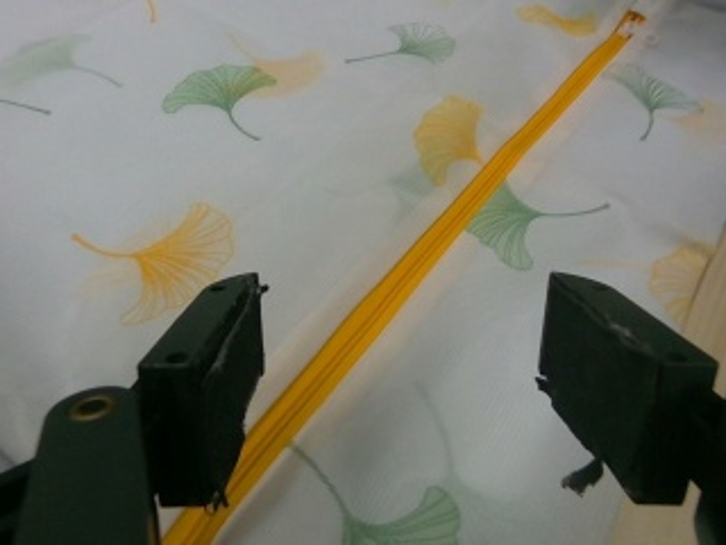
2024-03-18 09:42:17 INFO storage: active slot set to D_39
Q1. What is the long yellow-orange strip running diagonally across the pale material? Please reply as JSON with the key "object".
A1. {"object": "zipper"}

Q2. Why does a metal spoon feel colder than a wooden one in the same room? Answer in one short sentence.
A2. Metal conducts heat away from your hand faster than wood does.

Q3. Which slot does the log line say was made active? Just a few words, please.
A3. Slot D_39

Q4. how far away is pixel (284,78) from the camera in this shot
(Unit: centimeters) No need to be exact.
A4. 25 cm, roughly.

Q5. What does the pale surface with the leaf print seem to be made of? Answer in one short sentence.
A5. It seems to be made of a thin fabric or plastic-like sheet.

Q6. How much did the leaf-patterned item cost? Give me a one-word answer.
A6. Unknown

